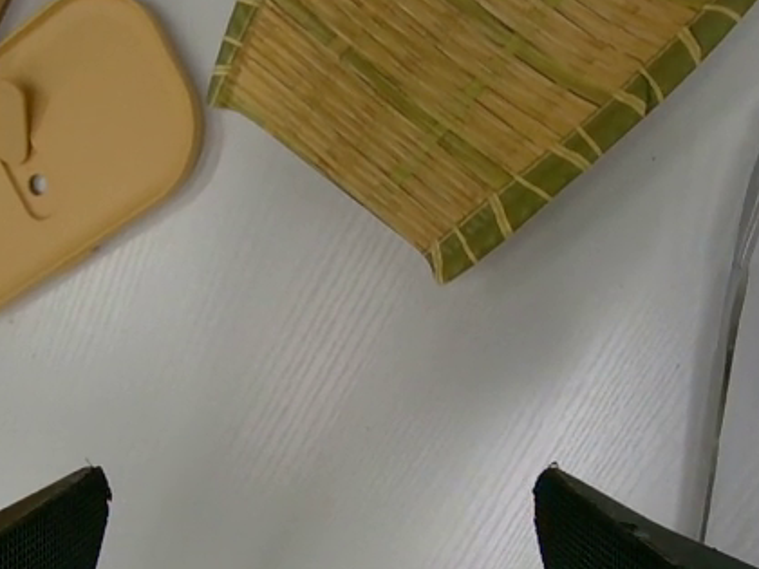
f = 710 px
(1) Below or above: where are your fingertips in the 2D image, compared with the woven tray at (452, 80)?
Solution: The fingertips appear below the woven tray at (452, 80) in the 2D image.
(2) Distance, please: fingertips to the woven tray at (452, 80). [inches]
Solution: My estimate: 7.7 inches.
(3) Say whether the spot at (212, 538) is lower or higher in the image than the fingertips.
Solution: In the image, the spot at (212, 538) appears lower than the fingertips.
